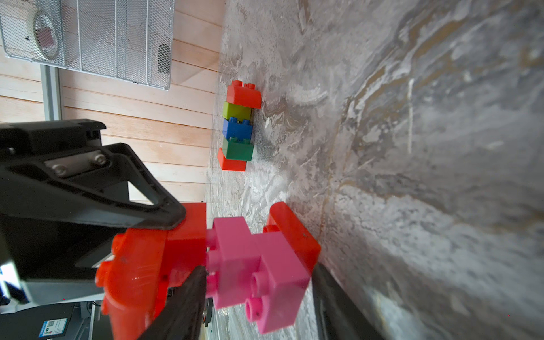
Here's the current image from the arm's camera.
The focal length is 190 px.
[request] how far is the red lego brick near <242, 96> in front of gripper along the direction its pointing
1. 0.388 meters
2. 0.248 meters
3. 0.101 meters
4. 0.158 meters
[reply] 4.
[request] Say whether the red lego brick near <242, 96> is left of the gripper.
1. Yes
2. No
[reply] 1.
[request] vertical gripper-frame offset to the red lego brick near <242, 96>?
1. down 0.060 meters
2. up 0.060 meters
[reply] 2.
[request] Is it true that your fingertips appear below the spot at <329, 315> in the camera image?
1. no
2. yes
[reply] 1.
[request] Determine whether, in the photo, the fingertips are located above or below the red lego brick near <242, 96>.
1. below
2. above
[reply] 1.
